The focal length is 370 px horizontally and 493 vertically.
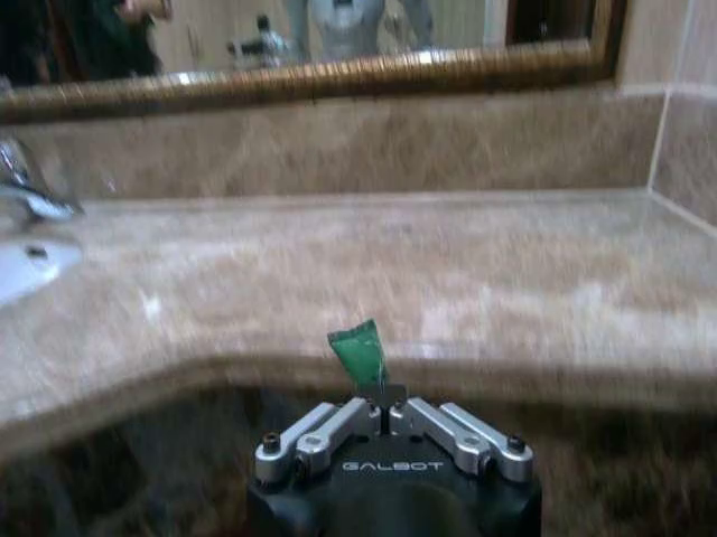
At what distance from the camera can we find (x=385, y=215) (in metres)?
0.601

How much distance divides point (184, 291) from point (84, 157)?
515mm

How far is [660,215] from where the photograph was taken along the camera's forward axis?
1.706ft

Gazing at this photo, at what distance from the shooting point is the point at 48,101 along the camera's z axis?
71.9 cm

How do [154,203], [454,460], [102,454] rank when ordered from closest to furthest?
1. [454,460]
2. [102,454]
3. [154,203]

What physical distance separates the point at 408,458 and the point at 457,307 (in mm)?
263

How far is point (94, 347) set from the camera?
14.36 inches

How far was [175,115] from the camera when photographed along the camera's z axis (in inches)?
27.41

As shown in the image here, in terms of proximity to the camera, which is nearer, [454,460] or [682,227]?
[454,460]

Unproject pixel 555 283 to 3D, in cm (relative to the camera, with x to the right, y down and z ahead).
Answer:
(21.3, 0.6, 40.1)

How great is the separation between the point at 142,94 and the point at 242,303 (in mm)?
479

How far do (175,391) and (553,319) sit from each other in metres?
0.374

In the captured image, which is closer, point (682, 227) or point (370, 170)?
point (682, 227)

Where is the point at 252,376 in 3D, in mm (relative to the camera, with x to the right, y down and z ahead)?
(-109, 75, 362)

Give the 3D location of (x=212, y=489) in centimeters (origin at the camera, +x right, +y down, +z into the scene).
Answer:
(-17.6, 18.8, 42.6)

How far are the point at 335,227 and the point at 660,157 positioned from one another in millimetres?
527

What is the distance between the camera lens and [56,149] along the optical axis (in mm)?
756

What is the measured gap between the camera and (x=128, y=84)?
2.213 ft

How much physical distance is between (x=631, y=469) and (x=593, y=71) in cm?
45.2

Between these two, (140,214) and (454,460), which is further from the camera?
(140,214)

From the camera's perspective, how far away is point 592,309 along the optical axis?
35.9 centimetres

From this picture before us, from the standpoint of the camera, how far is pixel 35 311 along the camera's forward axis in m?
0.431

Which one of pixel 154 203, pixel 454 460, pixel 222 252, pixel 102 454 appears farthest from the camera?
pixel 154 203
